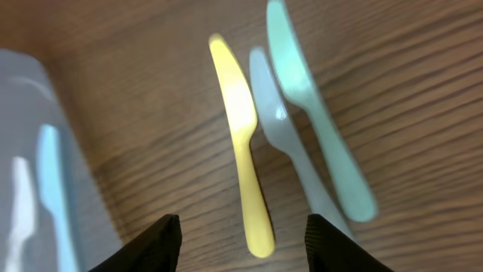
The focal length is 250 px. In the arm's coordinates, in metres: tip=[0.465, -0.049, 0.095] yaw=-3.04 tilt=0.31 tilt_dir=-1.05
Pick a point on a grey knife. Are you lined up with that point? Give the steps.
Grey knife: at (290, 151)
Where the gripper would land: (256, 161)
Error right in the picture ≈ 0.026 m
Error up in the picture ≈ 0.008 m
Picture right, in the arm's axes = (cos(yaw), sin(yaw)) = (cos(-3.04), sin(-3.04)) = (-0.995, -0.101)
Picture up, in the arm's axes = (-sin(yaw), cos(yaw)) = (0.101, -0.995)
Move = error right * picture right + error up * picture up = 0.026 * (-0.995, -0.101) + 0.008 * (0.101, -0.995) = (-0.025, -0.011) m
Goal = tip + move = (0.465, -0.049) + (-0.025, -0.011) = (0.440, -0.060) m
Distance to move = sqrt((-0.025)^2 + (-0.011)^2) = 0.027 m
Lined up (within 0.02 m)? 0.027 >= 0.02, so no
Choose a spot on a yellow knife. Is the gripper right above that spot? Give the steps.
Yellow knife: at (240, 136)
Where the gripper would land: (256, 161)
Error right in the picture ≈ -0.012 m
Error up in the picture ≈ 0.019 m
Picture right, in the arm's axes = (cos(yaw), sin(yaw)) = (cos(-3.04), sin(-3.04)) = (-0.995, -0.101)
Picture up, in the arm's axes = (-sin(yaw), cos(yaw)) = (0.101, -0.995)
Move = error right * picture right + error up * picture up = -0.012 * (-0.995, -0.101) + 0.019 * (0.101, -0.995) = (0.014, -0.018) m
Goal = tip + move = (0.465, -0.049) + (0.014, -0.018) = (0.479, -0.067) m
Distance to move = sqrt(0.014^2 + (-0.018)^2) = 0.023 m
Lined up (within 0.02 m)? 0.023 >= 0.02, so no
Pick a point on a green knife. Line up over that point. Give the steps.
Green knife: at (317, 129)
Where the gripper would land: (256, 161)
Error right in the picture ≈ 0.045 m
Error up in the picture ≈ 0.026 m
Picture right, in the arm's axes = (cos(yaw), sin(yaw)) = (cos(-3.04), sin(-3.04)) = (-0.995, -0.101)
Picture up, in the arm's axes = (-sin(yaw), cos(yaw)) = (0.101, -0.995)
Move = error right * picture right + error up * picture up = 0.045 * (-0.995, -0.101) + 0.026 * (0.101, -0.995) = (-0.042, -0.030) m
Goal = tip + move = (0.465, -0.049) + (-0.042, -0.030) = (0.423, -0.079) m
Distance to move = sqrt((-0.042)^2 + (-0.030)^2) = 0.052 m
Lined up already (within 0.02 m)? 0.052 >= 0.02, so no
